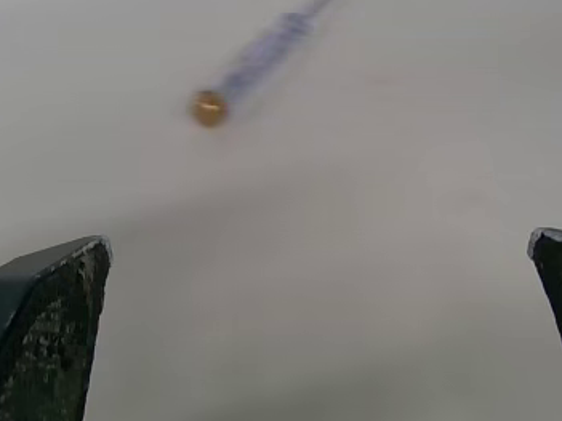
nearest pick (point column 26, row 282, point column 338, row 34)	Point column 26, row 282
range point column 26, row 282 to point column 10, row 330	0.009 meters
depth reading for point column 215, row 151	0.208 meters
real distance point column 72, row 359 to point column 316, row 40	0.191 meters
